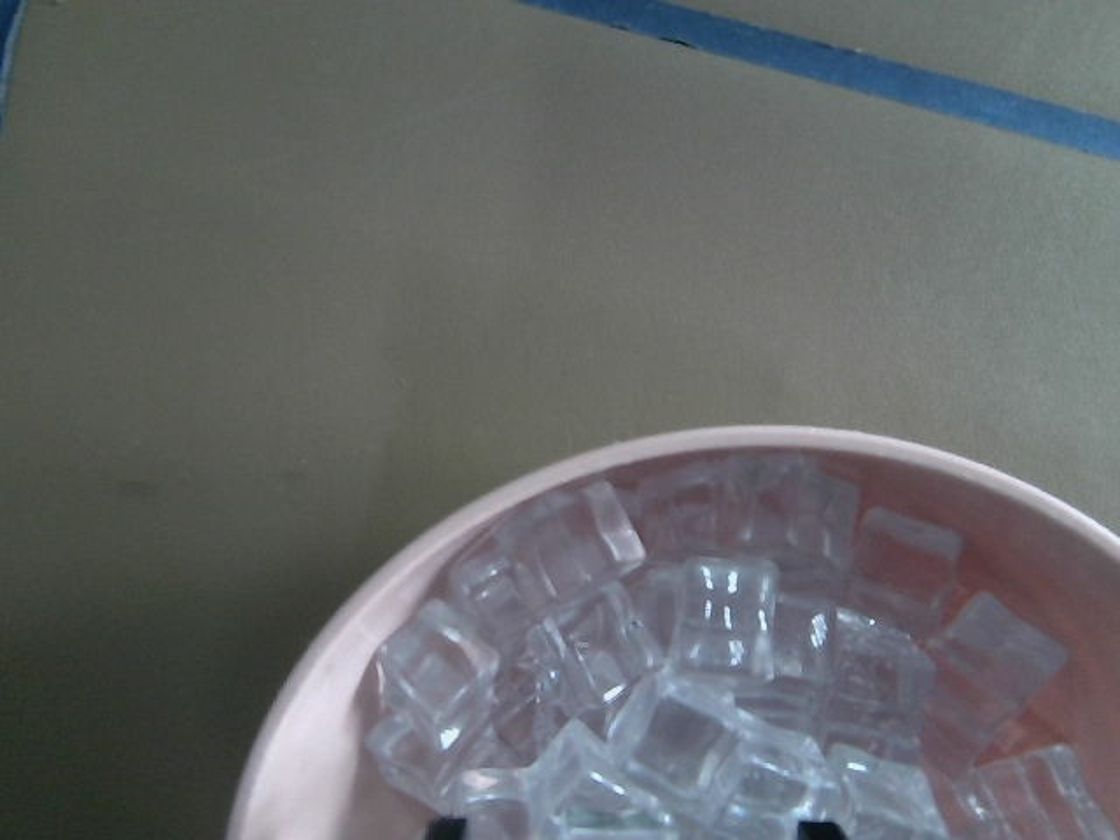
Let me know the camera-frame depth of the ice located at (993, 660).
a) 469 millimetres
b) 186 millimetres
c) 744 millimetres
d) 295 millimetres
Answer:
b
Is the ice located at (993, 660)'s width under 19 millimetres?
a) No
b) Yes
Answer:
a
